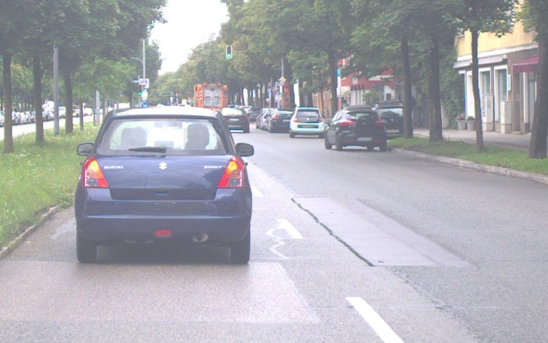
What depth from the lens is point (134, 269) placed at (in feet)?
50.6

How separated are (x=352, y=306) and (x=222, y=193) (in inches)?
106

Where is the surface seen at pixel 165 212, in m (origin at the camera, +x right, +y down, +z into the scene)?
(-0.96, 0.36, 14.95)

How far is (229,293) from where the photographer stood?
13631mm

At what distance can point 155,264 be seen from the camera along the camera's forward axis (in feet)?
50.0

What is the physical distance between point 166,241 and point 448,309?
3.20m

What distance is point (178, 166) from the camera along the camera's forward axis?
1516 cm

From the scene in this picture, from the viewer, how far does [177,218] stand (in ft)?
49.4

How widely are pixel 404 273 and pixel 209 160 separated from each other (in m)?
2.09

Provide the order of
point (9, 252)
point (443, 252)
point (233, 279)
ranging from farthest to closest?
point (443, 252) > point (9, 252) > point (233, 279)

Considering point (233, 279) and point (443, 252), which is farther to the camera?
point (443, 252)

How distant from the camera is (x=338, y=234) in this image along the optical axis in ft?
65.4

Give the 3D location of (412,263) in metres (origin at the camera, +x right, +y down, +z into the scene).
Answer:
(1.35, 0.89, 16.56)

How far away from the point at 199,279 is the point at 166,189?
3.00 feet

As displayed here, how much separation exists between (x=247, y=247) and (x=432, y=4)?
32015mm

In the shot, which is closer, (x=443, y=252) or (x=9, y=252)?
(x=9, y=252)

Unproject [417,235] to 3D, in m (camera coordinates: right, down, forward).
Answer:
(1.67, 0.74, 19.66)

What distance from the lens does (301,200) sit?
87.0ft

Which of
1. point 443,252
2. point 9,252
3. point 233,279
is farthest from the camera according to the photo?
point 443,252

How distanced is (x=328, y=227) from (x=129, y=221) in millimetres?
6007

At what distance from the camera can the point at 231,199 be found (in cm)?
1508

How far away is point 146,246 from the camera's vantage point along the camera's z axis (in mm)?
15756
